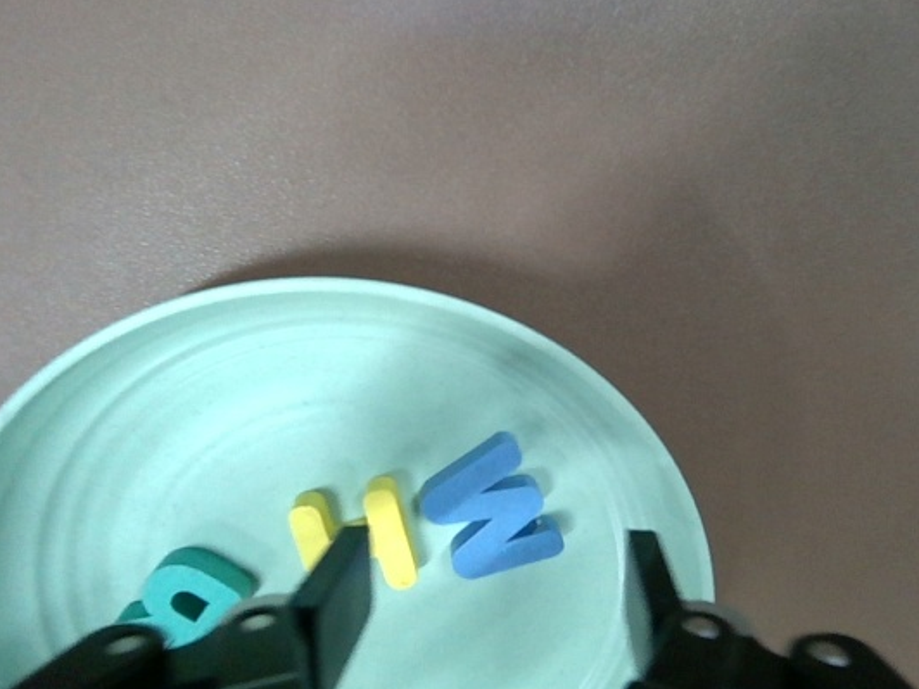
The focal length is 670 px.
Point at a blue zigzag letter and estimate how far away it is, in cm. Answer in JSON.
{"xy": [507, 536], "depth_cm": 19.0}
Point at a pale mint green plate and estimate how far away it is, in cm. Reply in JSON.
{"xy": [180, 429], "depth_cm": 17.8}
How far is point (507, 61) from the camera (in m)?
0.169
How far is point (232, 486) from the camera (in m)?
0.184
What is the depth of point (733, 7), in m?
0.172
